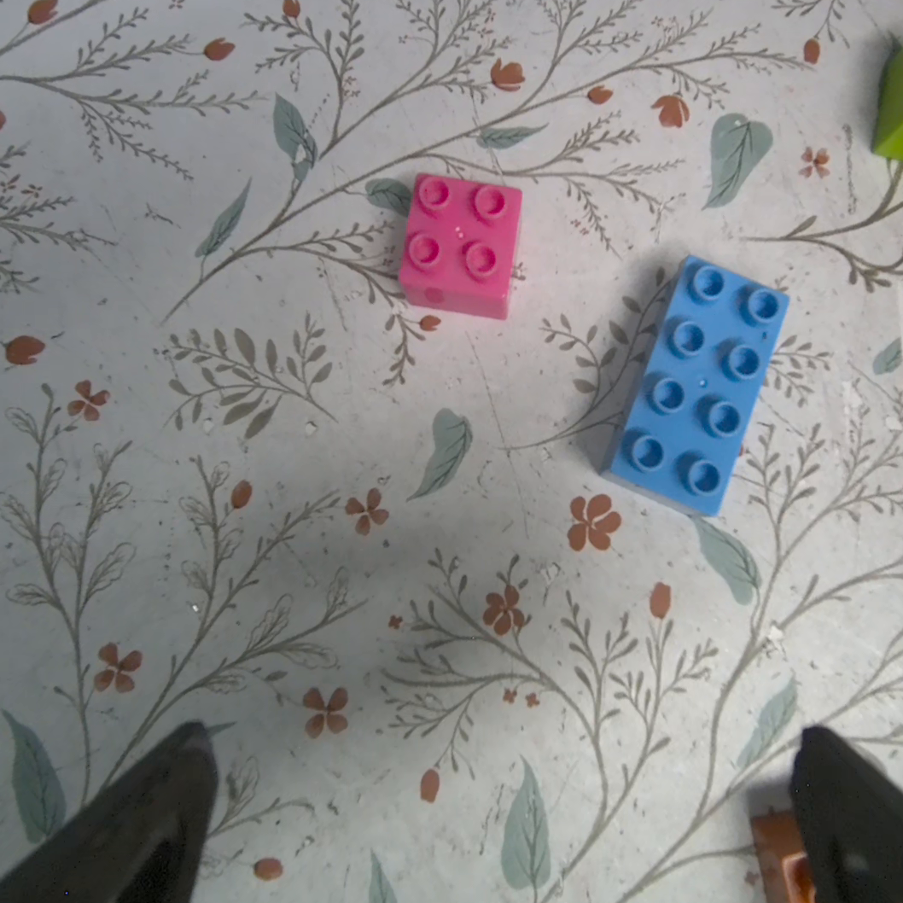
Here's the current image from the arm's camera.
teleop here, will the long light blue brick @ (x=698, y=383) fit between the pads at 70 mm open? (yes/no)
Yes

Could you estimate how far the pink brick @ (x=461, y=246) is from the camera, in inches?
About 6.5 in

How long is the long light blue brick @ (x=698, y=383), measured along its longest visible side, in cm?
About 6.4 cm

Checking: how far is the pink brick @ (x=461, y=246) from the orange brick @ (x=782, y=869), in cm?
About 17.6 cm

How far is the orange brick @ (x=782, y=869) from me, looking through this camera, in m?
About 0.147 m

